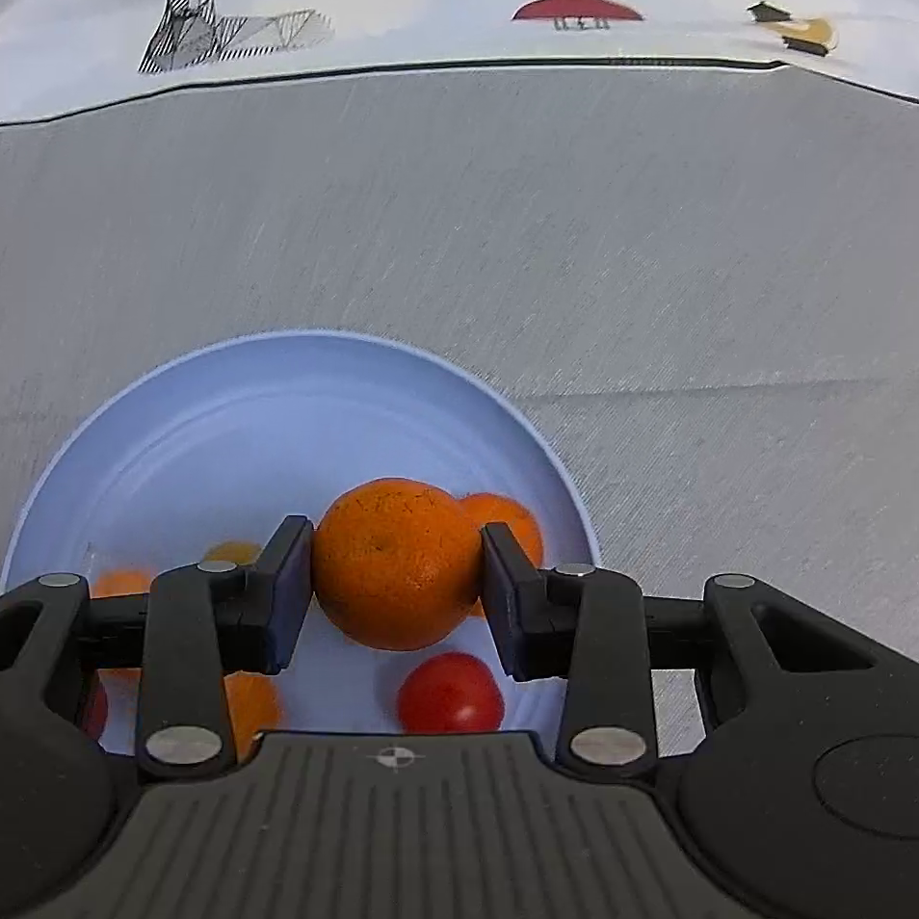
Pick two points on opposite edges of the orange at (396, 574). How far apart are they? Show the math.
True span: about 3.4 cm
Endpoints: (396, 479), (396, 650)
Span in pixels = 650 - 479 = 171 px
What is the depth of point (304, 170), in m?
0.34
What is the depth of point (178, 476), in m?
0.26
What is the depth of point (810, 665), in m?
0.07
